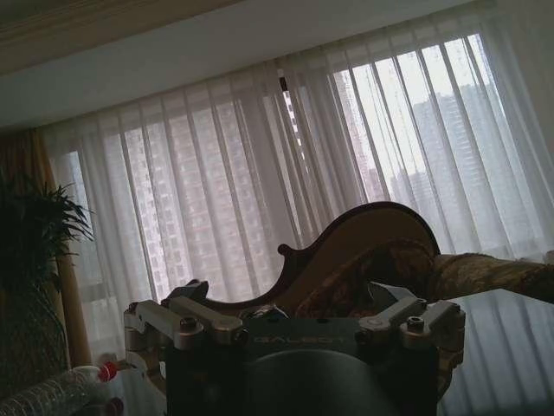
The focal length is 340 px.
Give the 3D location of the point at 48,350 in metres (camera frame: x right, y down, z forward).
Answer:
(-1.254, 0.788, 1.884)

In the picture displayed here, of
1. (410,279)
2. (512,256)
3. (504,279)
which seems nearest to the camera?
(504,279)

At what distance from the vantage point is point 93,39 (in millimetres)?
1773

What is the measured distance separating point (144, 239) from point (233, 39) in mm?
1548

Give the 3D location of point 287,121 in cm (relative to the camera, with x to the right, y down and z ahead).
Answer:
(11.6, -66.6, 254.5)

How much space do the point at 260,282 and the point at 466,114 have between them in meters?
1.908

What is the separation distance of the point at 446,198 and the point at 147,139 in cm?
226.8

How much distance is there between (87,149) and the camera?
105.90 inches

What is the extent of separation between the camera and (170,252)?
2.543 metres

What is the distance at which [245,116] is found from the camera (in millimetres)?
2577

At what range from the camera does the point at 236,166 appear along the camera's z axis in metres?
2.550

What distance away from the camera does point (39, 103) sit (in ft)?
7.292

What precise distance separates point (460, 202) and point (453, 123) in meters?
0.571

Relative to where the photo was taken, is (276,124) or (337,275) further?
(276,124)

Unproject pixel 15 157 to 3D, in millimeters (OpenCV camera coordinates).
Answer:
(-1964, -406, 2563)

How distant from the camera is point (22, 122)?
2439mm

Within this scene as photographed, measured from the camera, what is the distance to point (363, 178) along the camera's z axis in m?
2.468

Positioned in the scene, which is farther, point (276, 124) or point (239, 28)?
point (276, 124)

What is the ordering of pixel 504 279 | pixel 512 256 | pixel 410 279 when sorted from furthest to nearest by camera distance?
pixel 512 256
pixel 410 279
pixel 504 279

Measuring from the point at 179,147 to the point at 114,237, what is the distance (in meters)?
0.856

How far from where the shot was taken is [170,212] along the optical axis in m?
2.569

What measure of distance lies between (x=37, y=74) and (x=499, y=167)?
2.988 m
